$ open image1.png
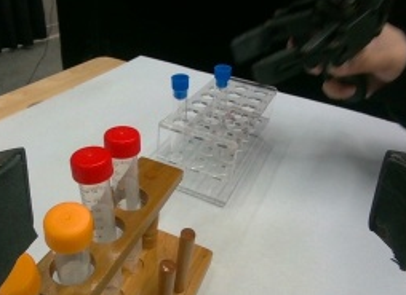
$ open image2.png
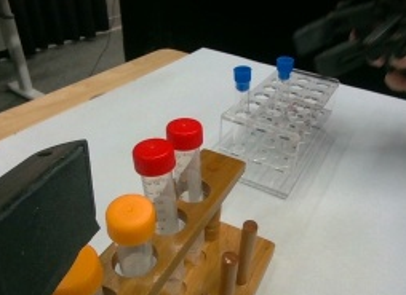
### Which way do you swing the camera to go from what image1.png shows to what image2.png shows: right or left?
Left

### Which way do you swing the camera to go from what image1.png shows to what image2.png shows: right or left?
Left

